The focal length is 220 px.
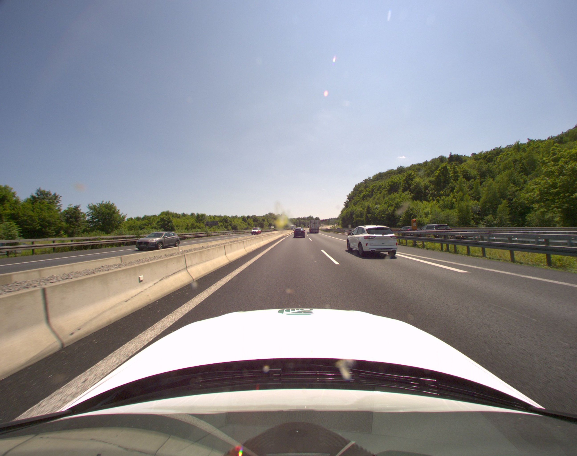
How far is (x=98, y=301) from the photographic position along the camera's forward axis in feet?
11.8

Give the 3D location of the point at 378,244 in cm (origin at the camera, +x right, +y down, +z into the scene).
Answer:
(386, 81, 975)

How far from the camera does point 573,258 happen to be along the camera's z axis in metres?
8.46

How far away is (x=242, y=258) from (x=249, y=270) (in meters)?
3.35

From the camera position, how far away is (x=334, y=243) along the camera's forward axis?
2175 cm

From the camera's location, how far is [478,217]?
57.5m

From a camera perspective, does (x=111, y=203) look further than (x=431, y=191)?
No

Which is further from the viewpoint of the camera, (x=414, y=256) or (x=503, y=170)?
(x=503, y=170)

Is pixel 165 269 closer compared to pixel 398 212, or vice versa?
pixel 165 269

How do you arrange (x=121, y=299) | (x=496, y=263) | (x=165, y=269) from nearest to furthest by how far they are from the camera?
(x=121, y=299)
(x=165, y=269)
(x=496, y=263)

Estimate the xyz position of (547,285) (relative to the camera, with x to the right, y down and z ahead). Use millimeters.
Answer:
(6400, 1452, 5407)

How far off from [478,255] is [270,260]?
10.6 meters

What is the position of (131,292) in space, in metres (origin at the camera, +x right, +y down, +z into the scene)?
(-3.16, 1.27, 4.24)

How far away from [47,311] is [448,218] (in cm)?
6987

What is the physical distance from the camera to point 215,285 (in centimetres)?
589

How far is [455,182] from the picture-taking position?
219ft

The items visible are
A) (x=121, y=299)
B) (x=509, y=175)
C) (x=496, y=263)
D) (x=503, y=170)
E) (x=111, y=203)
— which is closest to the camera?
(x=121, y=299)

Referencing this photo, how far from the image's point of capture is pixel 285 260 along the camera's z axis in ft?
34.5

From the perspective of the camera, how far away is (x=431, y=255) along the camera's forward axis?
37.8ft

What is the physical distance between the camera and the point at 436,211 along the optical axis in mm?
57594

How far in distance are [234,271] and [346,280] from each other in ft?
13.0

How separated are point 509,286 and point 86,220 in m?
56.8

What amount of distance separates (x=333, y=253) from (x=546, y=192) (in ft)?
111
